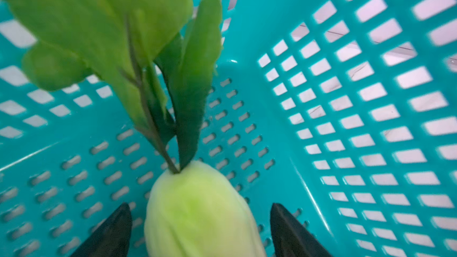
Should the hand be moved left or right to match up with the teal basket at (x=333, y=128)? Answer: Right!
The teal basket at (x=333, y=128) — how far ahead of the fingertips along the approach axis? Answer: 2.5 centimeters from the fingertips.
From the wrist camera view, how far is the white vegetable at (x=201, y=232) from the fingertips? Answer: 2.1 centimeters in a straight line.
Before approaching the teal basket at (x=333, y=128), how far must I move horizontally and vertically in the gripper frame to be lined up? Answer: It's 7.5 centimeters to the right and 3.4 centimeters up in the gripper's frame.
